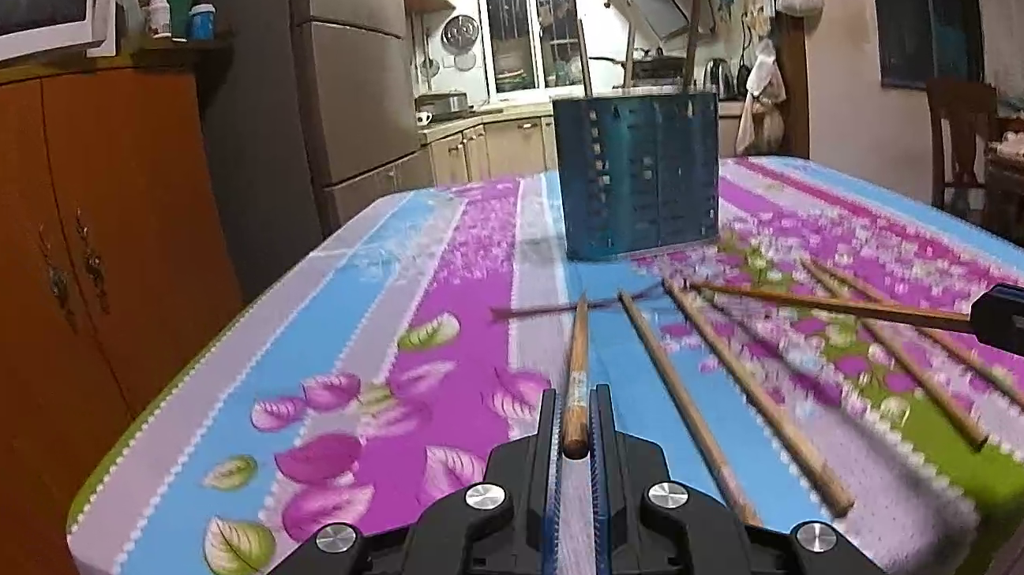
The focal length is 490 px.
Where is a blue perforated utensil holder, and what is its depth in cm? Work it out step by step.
Position in the image: (637, 161)
Edges: (634, 95), (644, 250)
Apparent size = sqrt((644 - 634)^2 + (250 - 95)^2) = 155 px
Real size ≈ 13.3 cm
Depth = focal length * real size / apparent size = 490 * 13.3 / 155 = 42.0 cm
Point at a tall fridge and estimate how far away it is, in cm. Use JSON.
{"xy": [308, 121], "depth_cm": 84.7}
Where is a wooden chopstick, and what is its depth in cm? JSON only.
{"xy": [826, 481], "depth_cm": 15.9}
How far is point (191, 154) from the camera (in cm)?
72.3
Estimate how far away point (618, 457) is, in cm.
9.3
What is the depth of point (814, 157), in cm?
157.0
